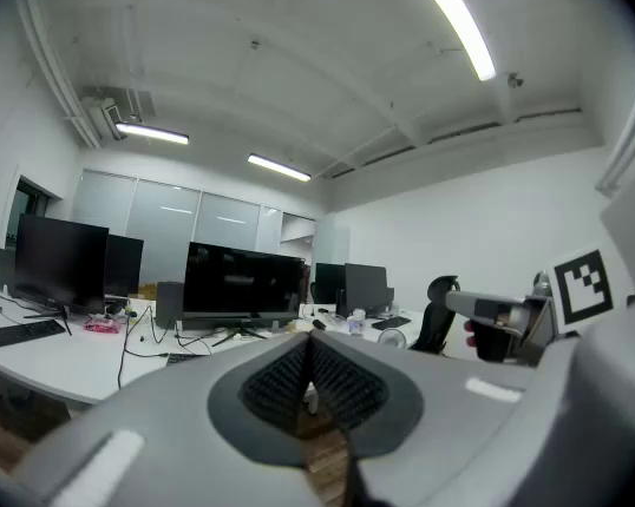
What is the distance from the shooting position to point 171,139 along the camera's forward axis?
1826 millimetres

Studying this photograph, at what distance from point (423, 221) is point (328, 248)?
6.086 feet

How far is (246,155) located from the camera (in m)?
3.16

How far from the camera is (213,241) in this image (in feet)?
9.32

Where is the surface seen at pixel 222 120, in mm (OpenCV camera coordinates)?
(-1662, -2388, 2445)

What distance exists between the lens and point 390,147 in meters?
3.02

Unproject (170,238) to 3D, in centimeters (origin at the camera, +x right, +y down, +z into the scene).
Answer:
(-246.3, -23.5, 242.0)

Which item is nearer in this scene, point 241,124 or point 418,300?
point 418,300

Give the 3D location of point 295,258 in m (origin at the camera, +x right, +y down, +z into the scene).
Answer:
(-0.122, 0.030, 0.992)

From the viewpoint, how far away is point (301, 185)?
395.5 cm

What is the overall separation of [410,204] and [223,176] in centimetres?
334.8

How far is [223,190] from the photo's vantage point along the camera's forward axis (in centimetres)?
294.8

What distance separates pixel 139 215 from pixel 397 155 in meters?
4.60

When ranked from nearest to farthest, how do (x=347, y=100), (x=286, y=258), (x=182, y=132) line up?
1. (x=286, y=258)
2. (x=347, y=100)
3. (x=182, y=132)

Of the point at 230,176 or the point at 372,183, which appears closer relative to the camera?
the point at 230,176

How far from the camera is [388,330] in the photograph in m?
0.76

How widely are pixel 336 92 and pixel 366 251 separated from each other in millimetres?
2620

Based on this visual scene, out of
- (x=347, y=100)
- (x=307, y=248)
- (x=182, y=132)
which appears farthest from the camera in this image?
(x=307, y=248)

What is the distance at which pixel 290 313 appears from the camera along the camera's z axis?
969mm

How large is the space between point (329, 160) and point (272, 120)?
1646mm

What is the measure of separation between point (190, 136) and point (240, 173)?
124.9 centimetres

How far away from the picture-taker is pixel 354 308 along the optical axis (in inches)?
50.27

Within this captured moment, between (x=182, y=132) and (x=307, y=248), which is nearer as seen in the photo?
(x=182, y=132)
